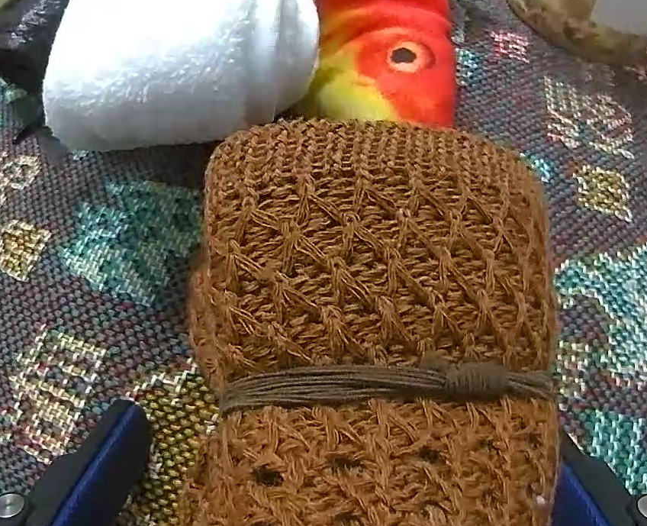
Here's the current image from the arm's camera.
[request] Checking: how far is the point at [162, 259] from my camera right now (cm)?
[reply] The depth is 13.8 cm.
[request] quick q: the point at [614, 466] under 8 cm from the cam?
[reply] no
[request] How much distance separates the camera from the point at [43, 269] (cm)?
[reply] It's roughly 13.8 cm from the lens.
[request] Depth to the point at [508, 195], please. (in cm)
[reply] 8.5 cm or so.
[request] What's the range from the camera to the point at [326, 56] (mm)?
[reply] I'd say 133 mm.
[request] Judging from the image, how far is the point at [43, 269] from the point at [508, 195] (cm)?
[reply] I get 13.9 cm.
